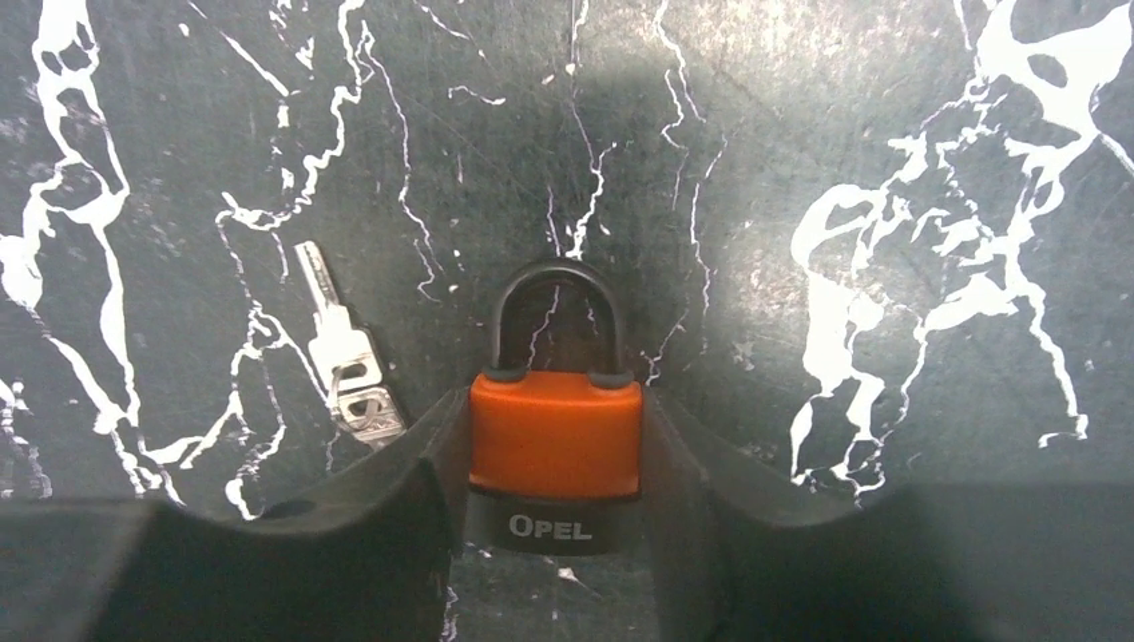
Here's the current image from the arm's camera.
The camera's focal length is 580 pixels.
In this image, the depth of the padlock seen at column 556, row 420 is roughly 132mm.
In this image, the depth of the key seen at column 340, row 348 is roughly 154mm.
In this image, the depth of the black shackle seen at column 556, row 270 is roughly 140mm.
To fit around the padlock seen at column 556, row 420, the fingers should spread 39mm.
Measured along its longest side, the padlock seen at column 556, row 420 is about 70mm.
